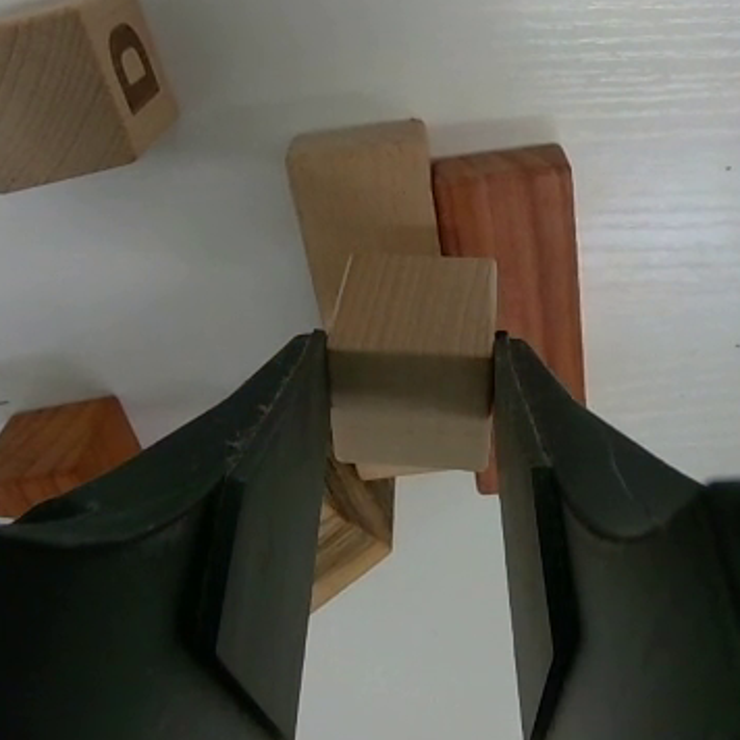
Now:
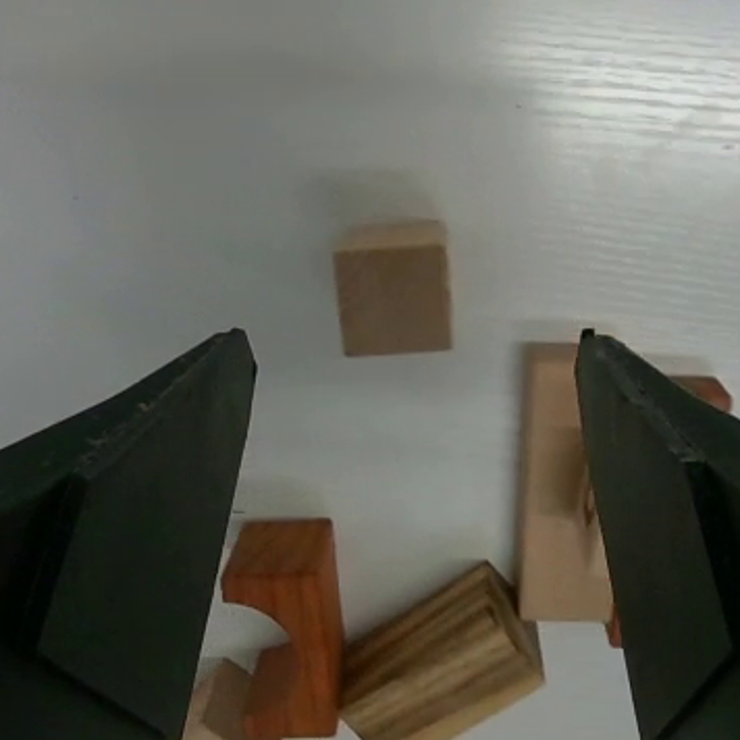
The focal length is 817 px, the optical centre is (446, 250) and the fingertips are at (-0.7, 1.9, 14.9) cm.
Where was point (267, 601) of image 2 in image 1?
[15, 508]
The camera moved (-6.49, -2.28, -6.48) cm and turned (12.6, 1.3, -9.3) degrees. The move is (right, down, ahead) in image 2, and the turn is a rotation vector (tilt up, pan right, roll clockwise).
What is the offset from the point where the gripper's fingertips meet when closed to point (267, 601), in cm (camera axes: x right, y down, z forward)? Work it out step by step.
Same point in image 1: (15, 508)
Lens distortion: small
Without the rotation = (15, 508) rotated by (-12.6, -1.3, 9.3) degrees = (-106, 642)
Disparity in x = -106 - 267 = -373 px
Pixels from centre = -106 - 446 = -552 px
Depth = (focal length * move right - pixels from centre * move ahead) / disparity = (817 * (-6.49) - (-552) * (-6.48)) / (-373) = (-5302.33 - 3576.96) / (-373) = -8879.29 / (-373) = 23.8 cm
Right of the camera = (x - centre x) * depth / focal length = (267 - 446) * 23.8 / 817 = -5.2 cm
Down from the camera = (y - centre y) * depth / focal length = (601 - 250) * 23.8 / 817 = 10.2 cm
From the fingertips = (right, down, depth) - fingertips = (-5.2, 10.2, 23.8) - (-0.7, 1.9, 14.9) = (-4.5, 8.3, 8.9) cm
Would closing now pinch that exact spot? no
